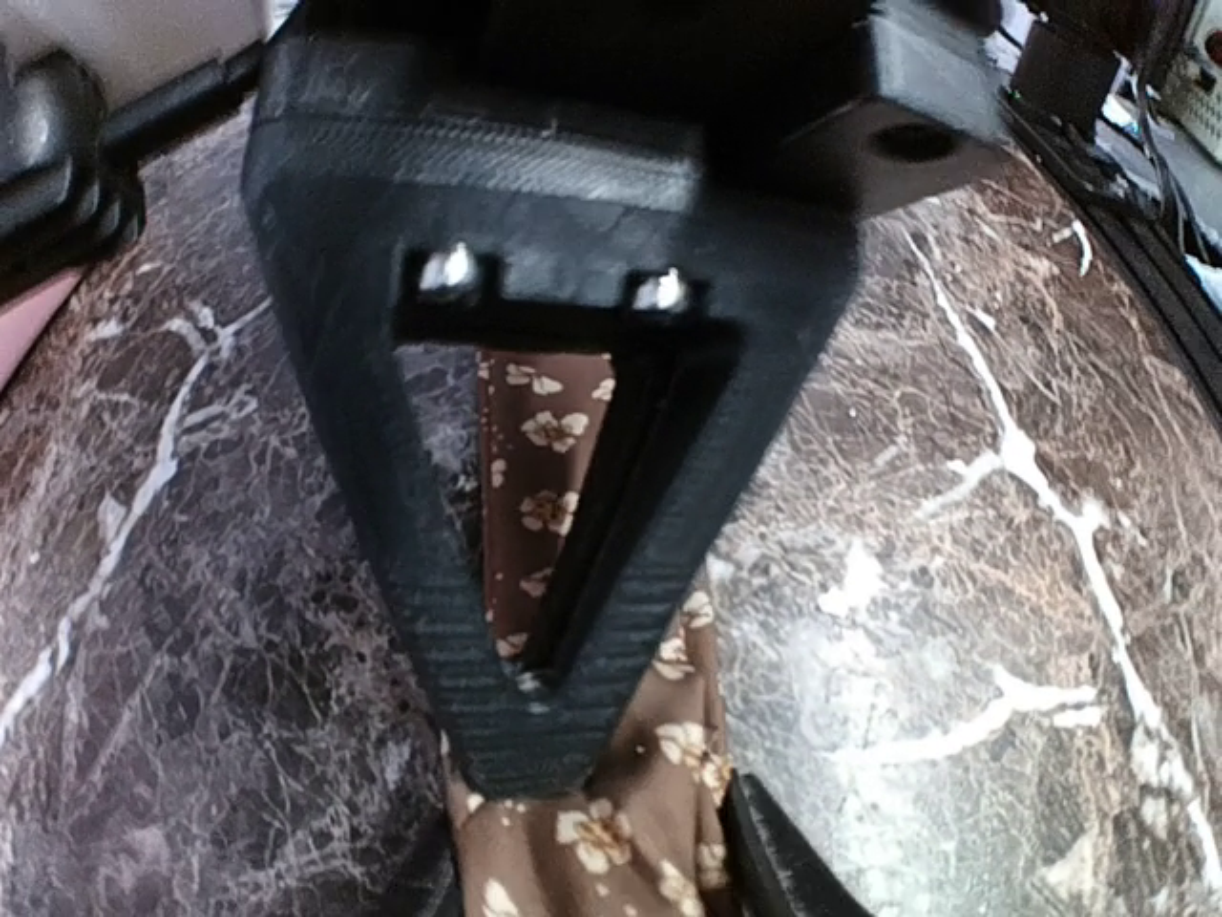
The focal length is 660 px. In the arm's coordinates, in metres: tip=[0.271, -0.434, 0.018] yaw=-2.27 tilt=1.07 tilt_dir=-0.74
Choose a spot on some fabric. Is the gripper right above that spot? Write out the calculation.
Fabric: at (631, 845)
Where the gripper would land: (610, 809)
Offset right in the image ≈ 0.001 m
Offset up in the image ≈ -0.007 m
Image right, in the arm's axes = (cos(yaw), sin(yaw)) = (cos(-2.27), sin(-2.27)) = (-0.644, -0.765)
Image up, in the arm's axes = (-sin(yaw), cos(yaw)) = (0.765, -0.644)
Move = offset right · image right + offset up · image up = 0.001 · (-0.644, -0.765) + (-0.007) · (0.765, -0.644) = (-0.006, 0.004) m
Goal = tip + move = (0.271, -0.434) + (-0.006, 0.004) = (0.265, -0.430) m
Length of the move = √((-0.006)² + 0.004²) = 0.007 m
Lined up (within 0.02 m)? 0.007 < 0.02, so yes
